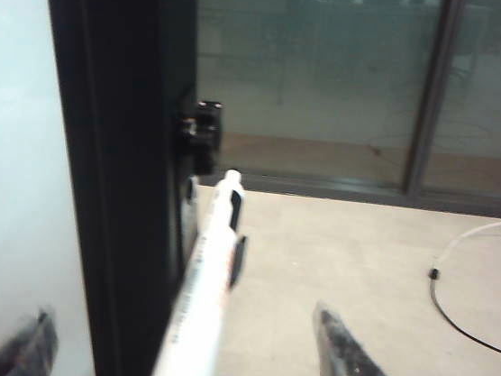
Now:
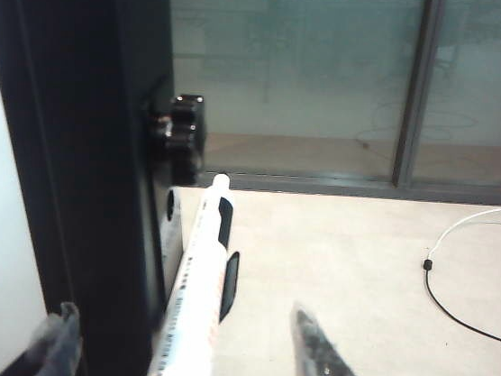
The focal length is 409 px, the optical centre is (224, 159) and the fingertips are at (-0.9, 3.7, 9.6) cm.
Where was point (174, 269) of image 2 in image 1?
[190, 246]
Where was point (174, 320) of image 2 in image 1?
[190, 285]
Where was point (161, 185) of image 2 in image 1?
[184, 174]
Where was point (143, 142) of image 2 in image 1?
[172, 137]
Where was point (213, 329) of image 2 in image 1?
[222, 295]
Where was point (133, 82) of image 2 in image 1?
[167, 89]
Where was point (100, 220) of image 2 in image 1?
[135, 198]
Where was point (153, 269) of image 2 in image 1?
[175, 242]
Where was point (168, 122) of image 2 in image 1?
[192, 123]
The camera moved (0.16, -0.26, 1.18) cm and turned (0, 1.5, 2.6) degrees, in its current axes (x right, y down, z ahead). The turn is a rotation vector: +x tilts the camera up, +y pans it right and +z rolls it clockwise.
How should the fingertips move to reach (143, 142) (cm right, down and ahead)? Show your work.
Match in image 1: (172, 137)
Lens distortion: small
Without the rotation = (172, 137) rotated by (0, -1.5, -2.6) degrees = (160, 140)
Disparity in x = 160 - 143 = 17 px
Pixels from centre = 160 - 224 = -64 px
Depth = (focal length * move right - pixels from centre * move ahead) / disparity = (409 * 0.16 - (-64) * 1.18) / 17 = (65.44 - (-75.52)) / 17 = 140.96 / 17 = 8.3 cm
Right of the camera = (x - centre x) * depth / focal length = (143 - 224) * 8.3 / 409 = -1.6 cm
Down from the camera = (y - centre y) * depth / focal length = (142 - 159) * 8.3 / 409 = -0.3 cm
Offset = (right, down, depth) - fingertips = (-1.6, -0.3, 8.3) - (-0.9, 3.7, 9.6) = (-0.7, -4.0, -1.3) cm
Is that point where the fingertips would close? no
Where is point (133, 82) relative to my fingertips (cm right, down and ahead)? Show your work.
Match in image 1: (167, 89)
Lens distortion: small
Without the rotation = (167, 89) rotated by (0, -1.5, -2.6) degrees = (153, 92)
Disparity in x = 153 - 133 = 20 px
Pixels from centre = 153 - 224 = -71 px
Depth = (focal length * move right - pixels from centre * move ahead) / disparity = (409 * 0.16 - (-71) * 1.18) / 20 = (65.44 - (-83.78)) / 20 = 149.22 / 20 = 7.5 cm
Right of the camera = (x - centre x) * depth / focal length = (133 - 224) * 7.5 / 409 = -1.7 cm
Down from the camera = (y - centre y) * depth / focal length = (82 - 159) * 7.5 / 409 = -1.4 cm
Offset = (right, down, depth) - fingertips = (-1.7, -1.4, 7.5) - (-0.9, 3.7, 9.6) = (-0.8, -5.1, -2.1) cm
Is that point where the fingertips would close? no
